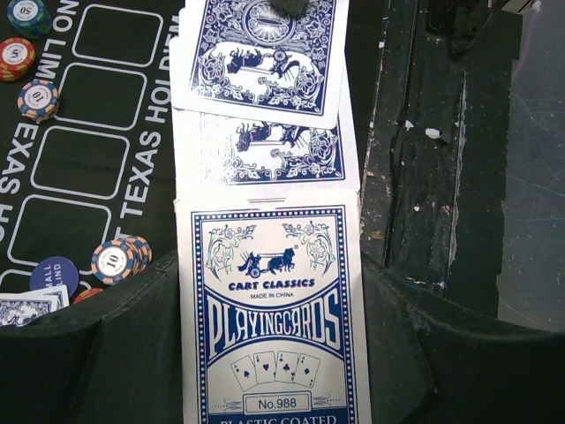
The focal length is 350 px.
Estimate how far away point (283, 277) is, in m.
0.119
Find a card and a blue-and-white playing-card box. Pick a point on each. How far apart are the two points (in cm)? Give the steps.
Card: at (248, 62), depth ≈ 13.3 cm
Blue-and-white playing-card box: at (274, 314), depth ≈ 11.7 cm
Gap in the image plane ≈ 9.3 cm
Depth gap = 13.3 - 11.7 = 1.6 cm
Straight-line distance = √(gap in the image plane² + depth gap²) = √(9.3² + 1.6²) = 9.4 cm
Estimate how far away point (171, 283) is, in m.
0.113
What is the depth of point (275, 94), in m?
0.130
